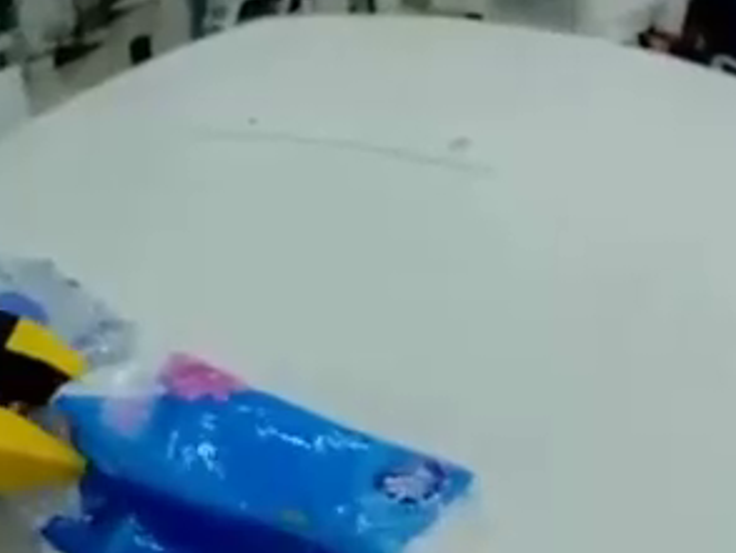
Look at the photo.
Based on this photo, what's the distance between the point at (58, 371) and the point at (662, 33)?
A. 4.721 m
B. 2.483 m
C. 1.306 m
B. 2.483 m
Distance of the point at (58, 371) from camera < 0.07 m?
A. Yes
B. No
B. No
what is distance between the point at (474, 461) and the point at (379, 106)
A. 0.181 m
B. 0.389 m
B. 0.389 m
What's the straight distance from the point at (657, 56) over to the point at (251, 106)?
A. 0.637 m
B. 1.121 m
A. 0.637 m
